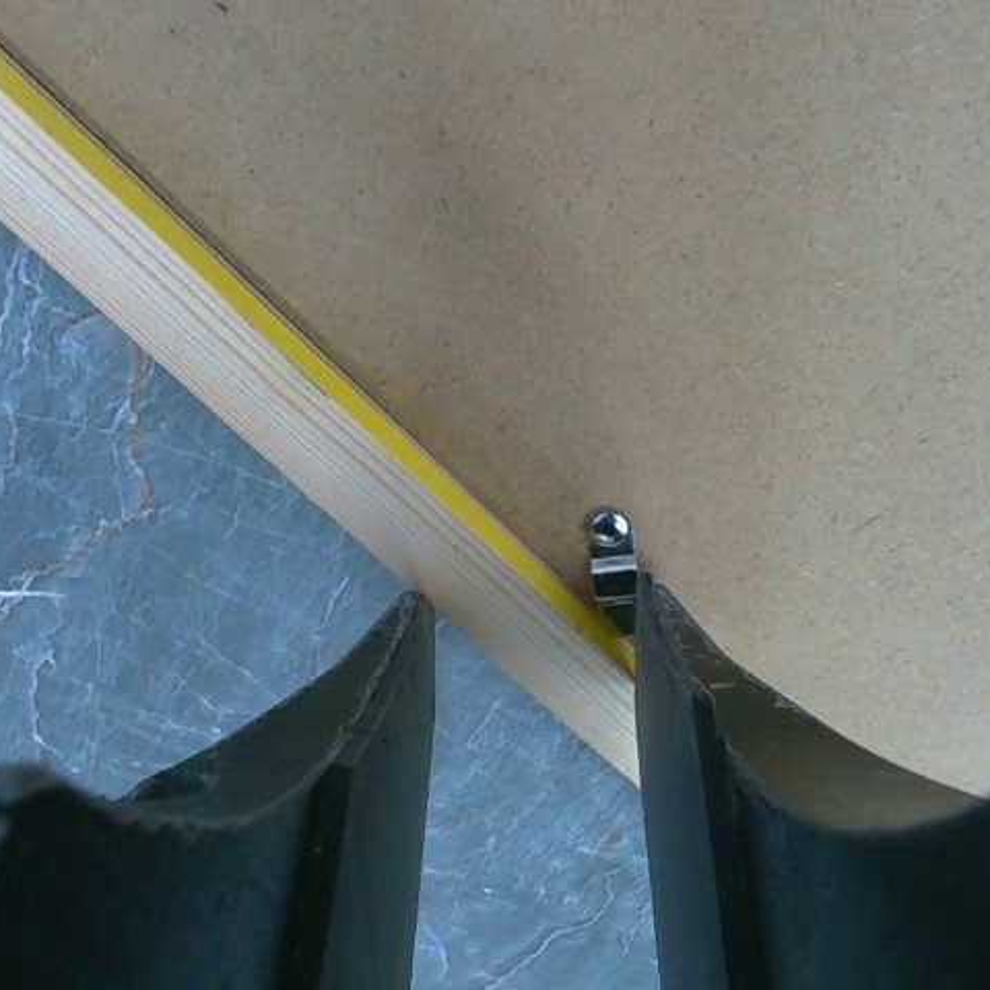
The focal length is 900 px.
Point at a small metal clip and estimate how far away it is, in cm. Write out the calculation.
Pixel: (611, 553)
Edges: (608, 508), (621, 631)
Size in the image = sqrt((621 - 608)**2 + (631 - 508)**2) = 124 px
True size ~ 2.2 cm
Distance from the camera = focal length * true size / size in the image = 900 * 2.2 / 124 = 16.0 cm
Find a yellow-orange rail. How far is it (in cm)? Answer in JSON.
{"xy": [196, 341], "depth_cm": 14.2}
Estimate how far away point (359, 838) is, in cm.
7.7
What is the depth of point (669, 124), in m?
0.125
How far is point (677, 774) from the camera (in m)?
0.093
